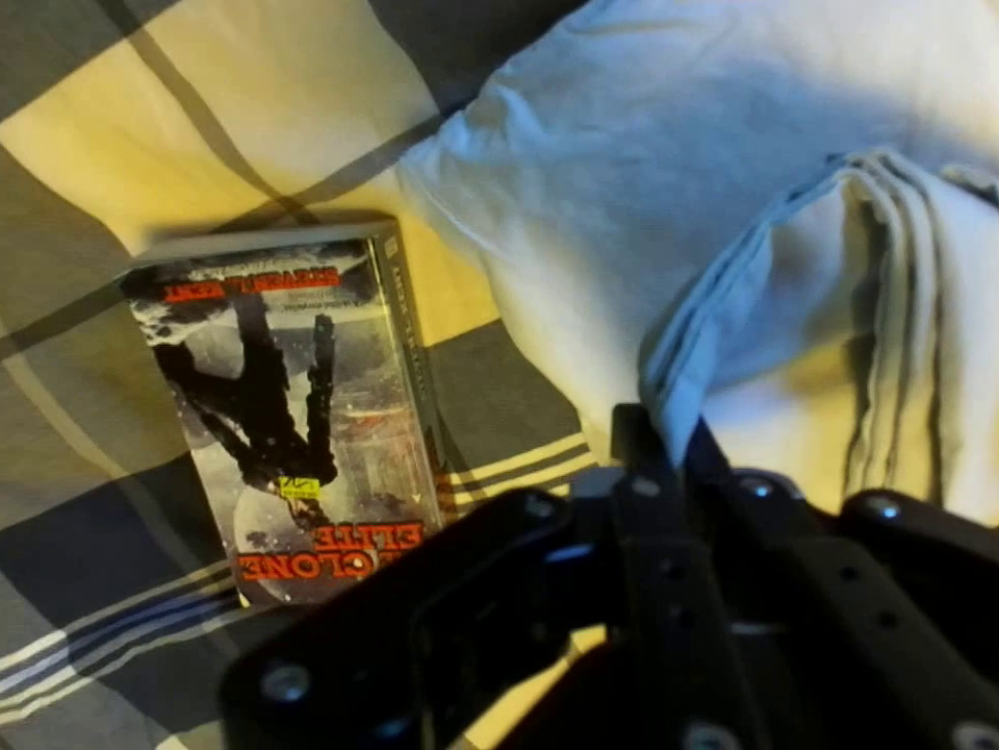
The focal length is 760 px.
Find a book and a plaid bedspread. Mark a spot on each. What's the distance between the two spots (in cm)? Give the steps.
Book: at (273, 310), depth ≈ 30.0 cm
Plaid bedspread: at (70, 128), depth ≈ 29.1 cm
Gap across the image ≈ 10.1 cm
Depth gap = 30.0 − 29.1 = 0.9 cm
Total distance = √(gap across the image² + depth gap²) = √(10.1² + 0.9²) = 10.1 cm
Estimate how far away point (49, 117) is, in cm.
28.9
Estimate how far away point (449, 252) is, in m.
0.30
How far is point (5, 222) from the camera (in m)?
0.32
